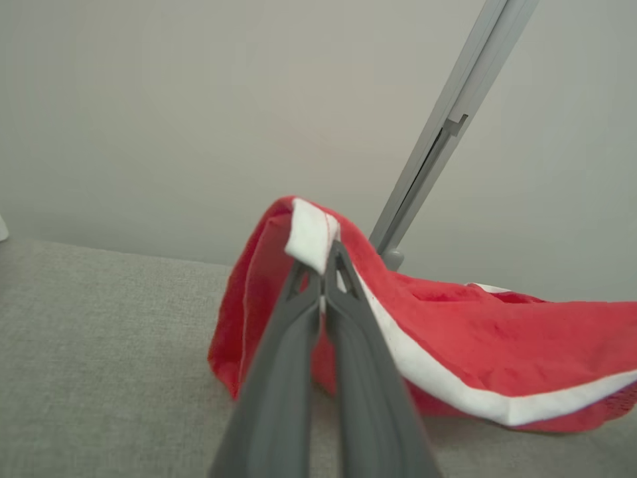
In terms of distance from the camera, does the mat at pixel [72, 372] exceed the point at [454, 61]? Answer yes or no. No.
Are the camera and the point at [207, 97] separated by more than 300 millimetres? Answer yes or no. Yes.
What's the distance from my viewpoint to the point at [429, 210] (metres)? Maybe 0.565 metres.
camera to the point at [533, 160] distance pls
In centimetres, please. Somewhere near 52.2 centimetres.
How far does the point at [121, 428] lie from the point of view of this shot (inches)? Roughly 6.1 inches from the viewpoint.
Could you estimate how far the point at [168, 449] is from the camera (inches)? It's roughly 6.0 inches from the lens.
